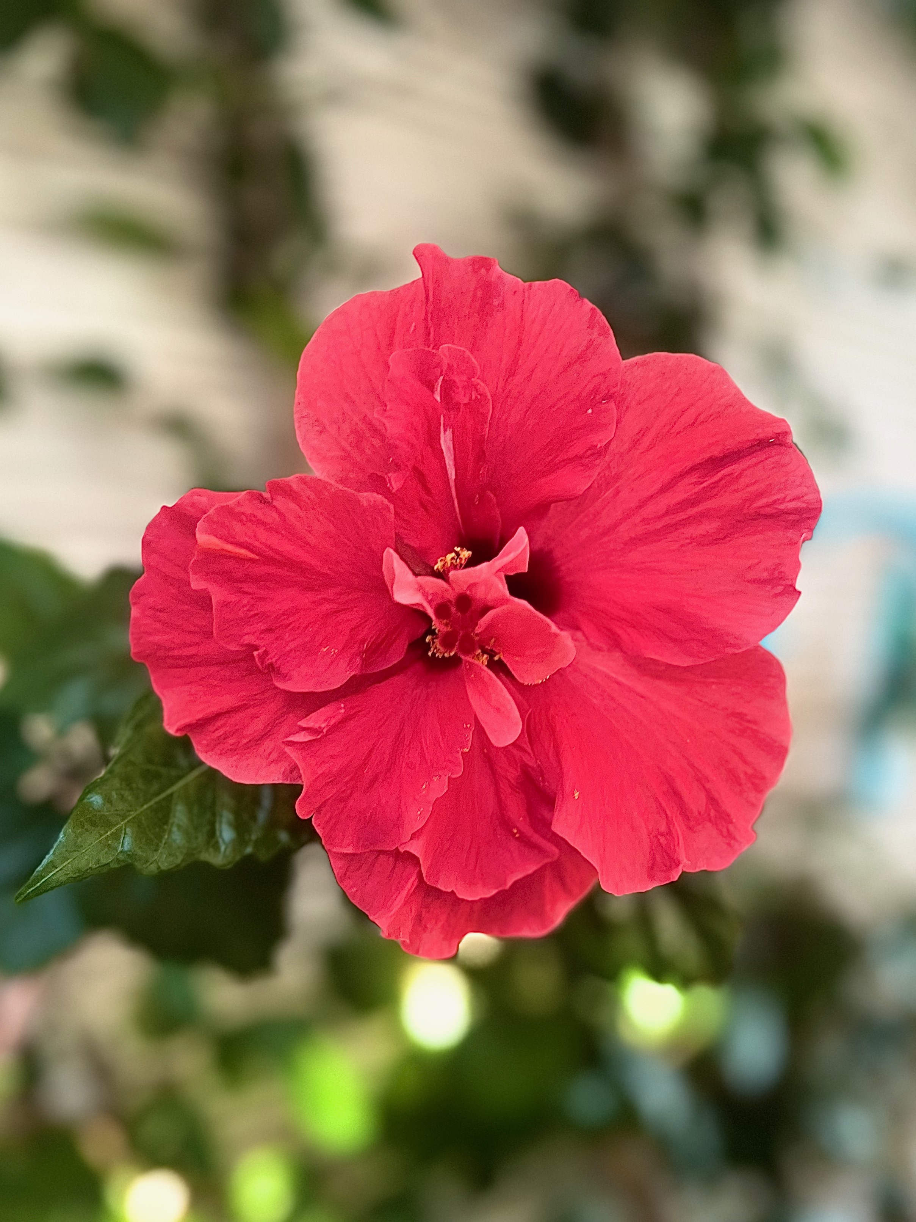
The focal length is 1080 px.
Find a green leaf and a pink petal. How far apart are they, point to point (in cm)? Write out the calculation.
Green leaf: pixel (166, 813), depth ≈ 19.1 cm
Pink petal: pixel (503, 412), depth ≈ 18.7 cm
Difference in the image plane ≈ 9.2 cm
Depth difference = 19.1 − 18.7 = 0.4 cm
Straight-line distance = √(difference in the image plane² + depth difference²) = √(9.2² + 0.4²) = 9.2 cm
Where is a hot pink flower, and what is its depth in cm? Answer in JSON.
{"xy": [494, 607], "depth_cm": 17.8}
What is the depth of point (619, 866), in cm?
18.2
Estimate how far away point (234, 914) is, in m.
0.26
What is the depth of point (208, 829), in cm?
19.5
